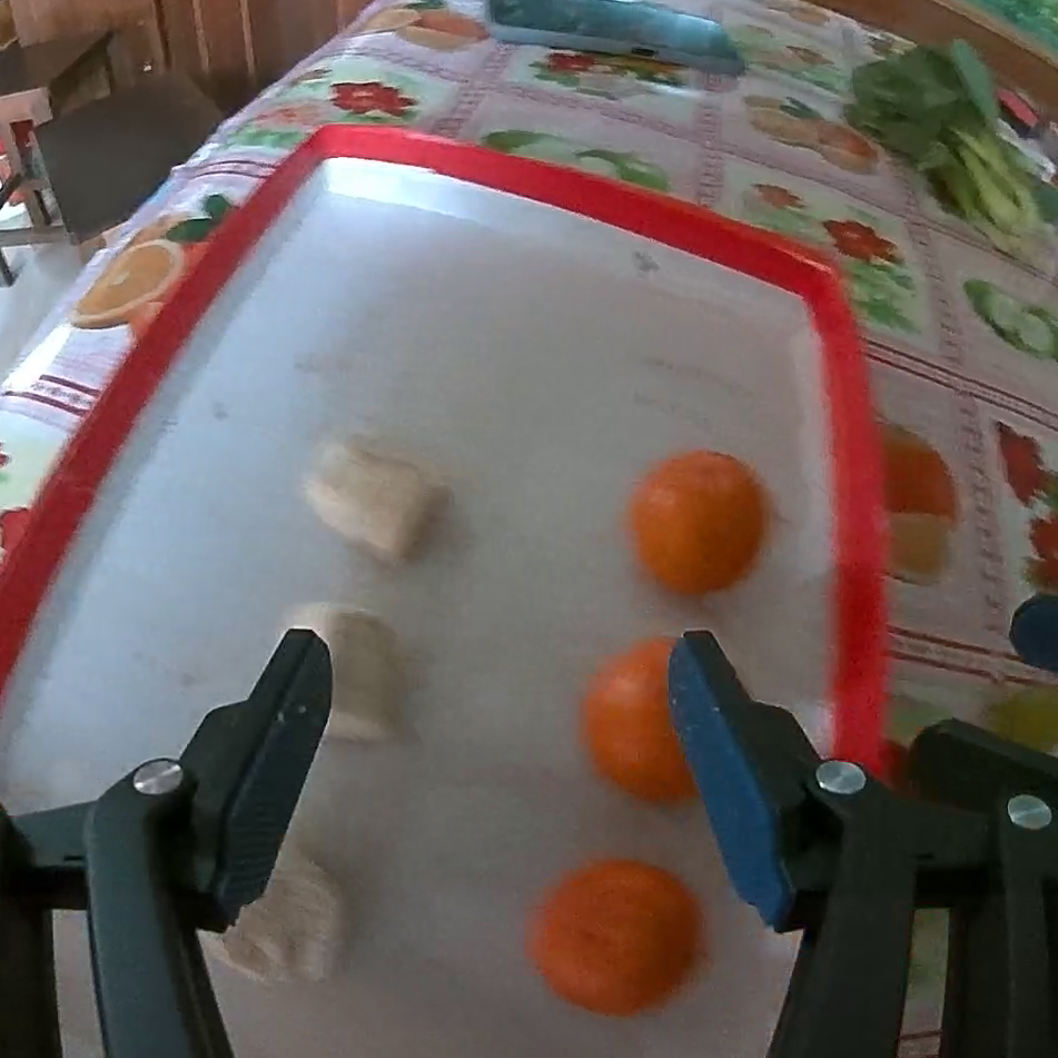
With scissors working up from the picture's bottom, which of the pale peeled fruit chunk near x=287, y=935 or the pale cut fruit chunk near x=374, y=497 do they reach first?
The pale peeled fruit chunk

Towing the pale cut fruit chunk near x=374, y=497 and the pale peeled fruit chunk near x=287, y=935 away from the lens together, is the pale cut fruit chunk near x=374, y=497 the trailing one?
No

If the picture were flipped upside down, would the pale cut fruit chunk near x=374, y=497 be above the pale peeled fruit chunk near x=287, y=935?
No

